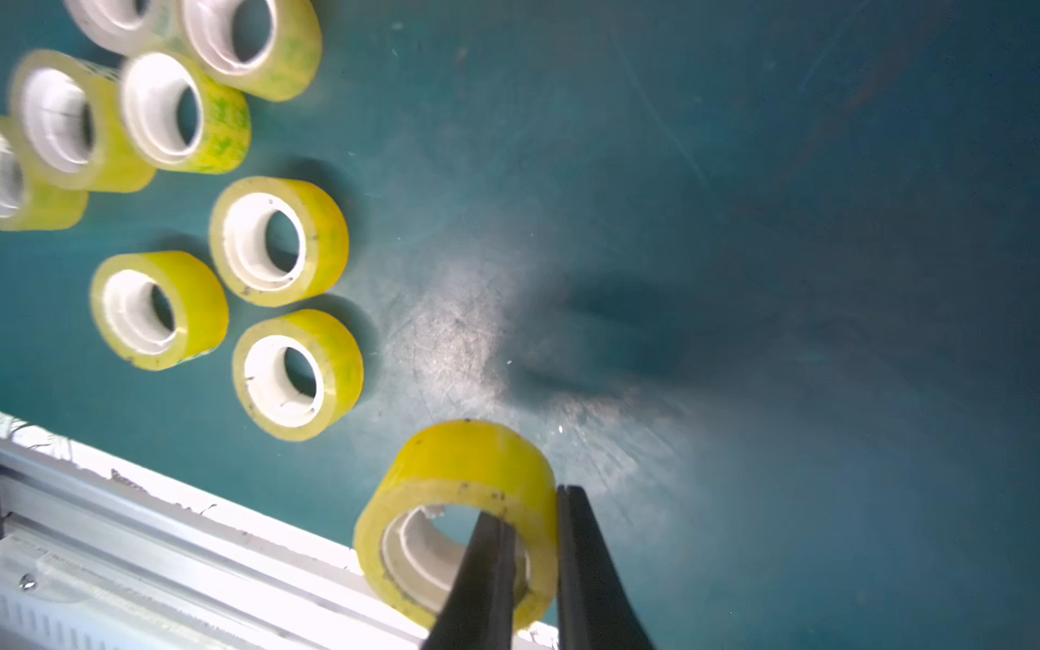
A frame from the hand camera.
Planning a pinch grasp on the yellowish roll located at (294,416): how wide is it, in m? No need to be exact. Leave out the unit.
=> 0.05
